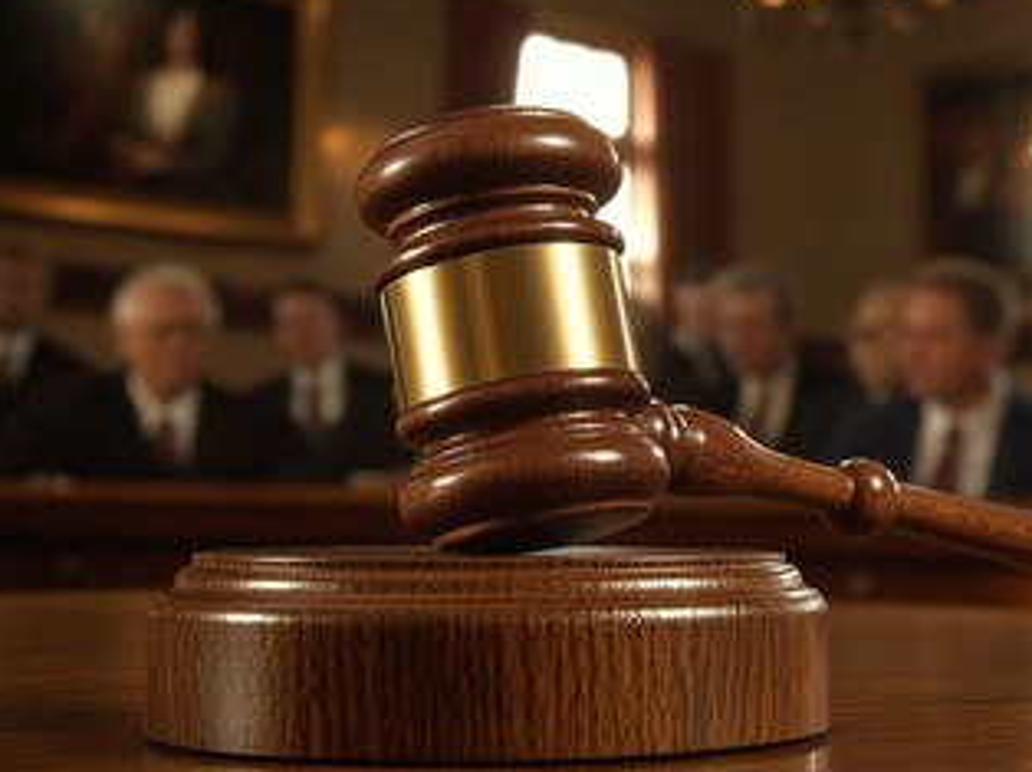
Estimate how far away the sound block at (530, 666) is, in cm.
72.5
